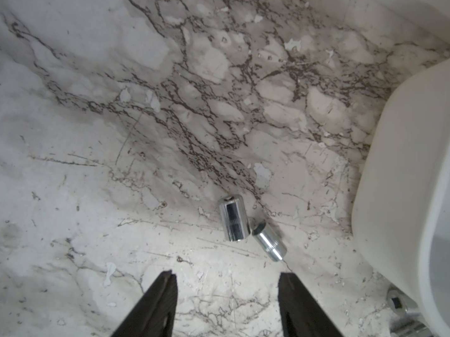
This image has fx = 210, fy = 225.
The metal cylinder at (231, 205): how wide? Approx. 1.6 cm.
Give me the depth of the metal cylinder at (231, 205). Approx. 13.7 cm.
